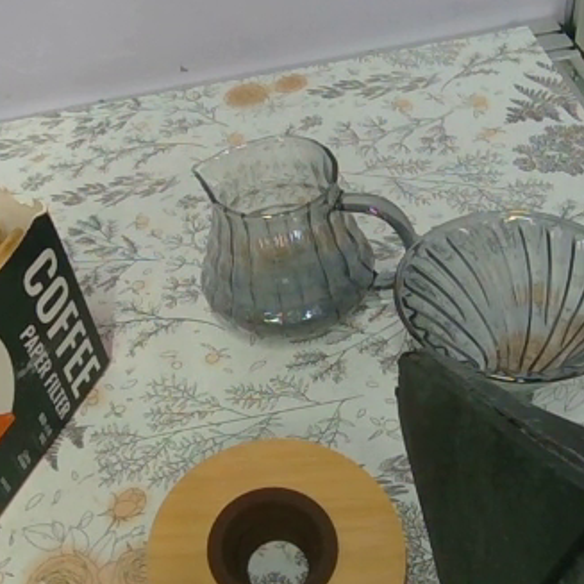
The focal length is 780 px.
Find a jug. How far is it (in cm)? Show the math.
Position in the image: (286, 279)
Endpoints: (299, 138), (314, 334)
Span in pixels = sqrt((314 - 299)**2 + (334 - 138)**2) = 197 px
Physical span ~ 11.7 cm
Distance = focal length * physical span / span in pixels = 780 * 11.7 / 197 = 46.3 cm
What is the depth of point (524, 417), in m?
0.105
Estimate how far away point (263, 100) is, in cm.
67.5
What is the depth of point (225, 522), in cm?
37.0
